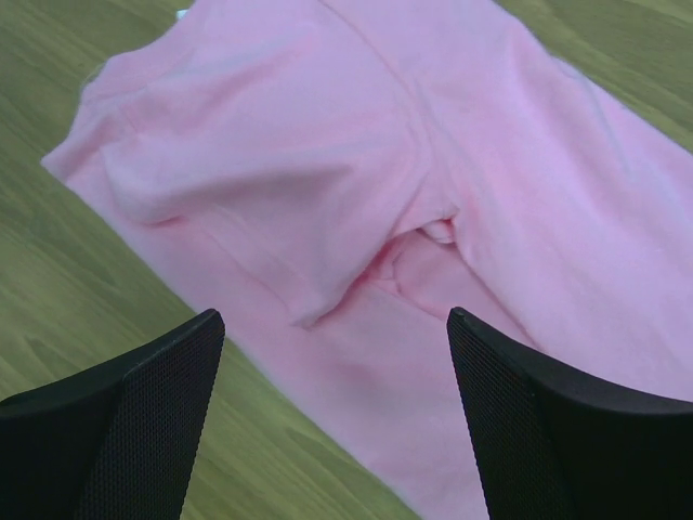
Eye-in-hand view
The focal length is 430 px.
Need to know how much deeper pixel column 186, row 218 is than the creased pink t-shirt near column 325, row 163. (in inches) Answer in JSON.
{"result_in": 1.4}
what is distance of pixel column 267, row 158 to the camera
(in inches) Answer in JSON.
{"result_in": 9.5}
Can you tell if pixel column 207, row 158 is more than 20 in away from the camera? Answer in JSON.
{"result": false}
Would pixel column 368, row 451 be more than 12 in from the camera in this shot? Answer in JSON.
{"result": false}
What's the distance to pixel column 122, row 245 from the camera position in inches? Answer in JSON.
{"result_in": 10.9}
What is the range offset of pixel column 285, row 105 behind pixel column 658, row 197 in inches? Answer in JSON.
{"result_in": 1.4}
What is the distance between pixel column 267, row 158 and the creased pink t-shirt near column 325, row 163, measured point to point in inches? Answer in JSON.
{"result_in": 1.5}
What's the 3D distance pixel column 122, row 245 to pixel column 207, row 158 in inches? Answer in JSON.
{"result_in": 3.3}
